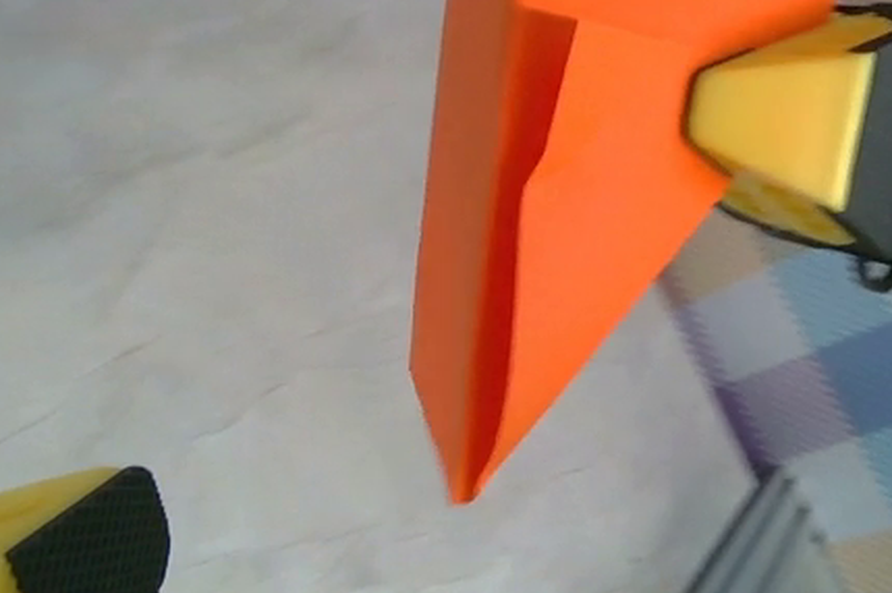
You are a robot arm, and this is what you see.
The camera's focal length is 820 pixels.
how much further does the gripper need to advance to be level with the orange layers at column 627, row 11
0.086 m.

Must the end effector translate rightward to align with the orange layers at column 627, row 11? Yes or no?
Yes.

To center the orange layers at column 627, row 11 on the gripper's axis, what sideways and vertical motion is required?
Right by 0.014 m / up by 0.037 m.

